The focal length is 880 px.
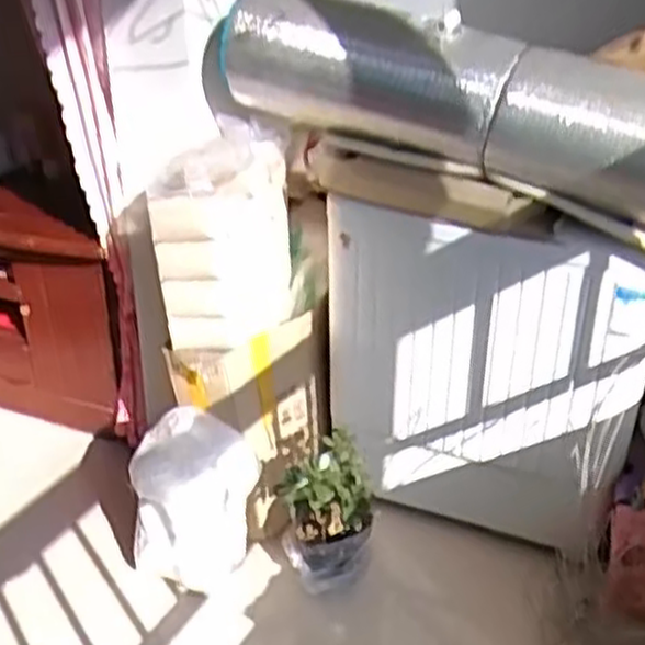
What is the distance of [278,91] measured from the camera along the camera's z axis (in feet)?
5.710

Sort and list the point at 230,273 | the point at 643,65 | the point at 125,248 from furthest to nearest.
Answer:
the point at 125,248 → the point at 230,273 → the point at 643,65

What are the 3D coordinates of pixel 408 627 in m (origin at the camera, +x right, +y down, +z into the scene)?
(0.211, 0.749, 2.118)

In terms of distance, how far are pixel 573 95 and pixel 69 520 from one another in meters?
1.480

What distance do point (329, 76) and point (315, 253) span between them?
1.748 ft

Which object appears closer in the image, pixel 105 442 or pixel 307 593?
pixel 307 593

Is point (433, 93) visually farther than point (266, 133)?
No

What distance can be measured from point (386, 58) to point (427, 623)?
1296mm

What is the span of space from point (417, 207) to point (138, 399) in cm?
94.4

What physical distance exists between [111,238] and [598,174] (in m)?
1.071

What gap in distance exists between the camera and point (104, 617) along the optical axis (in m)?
1.871

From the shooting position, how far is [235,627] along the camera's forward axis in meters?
1.803

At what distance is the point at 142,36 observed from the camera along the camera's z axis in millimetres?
1846

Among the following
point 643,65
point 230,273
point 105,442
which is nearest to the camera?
point 643,65

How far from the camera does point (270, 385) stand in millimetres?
2023

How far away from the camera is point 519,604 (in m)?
1.990

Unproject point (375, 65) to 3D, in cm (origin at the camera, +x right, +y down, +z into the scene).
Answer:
(9.9, -47.6, 168.2)

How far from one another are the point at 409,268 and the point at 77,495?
1.006m

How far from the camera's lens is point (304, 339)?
2.083 m

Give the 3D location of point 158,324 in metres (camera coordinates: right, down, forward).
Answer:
(-0.384, 0.006, 2.086)

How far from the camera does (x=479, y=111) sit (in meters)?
1.638

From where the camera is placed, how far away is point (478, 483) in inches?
77.53

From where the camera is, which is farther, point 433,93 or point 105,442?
point 105,442
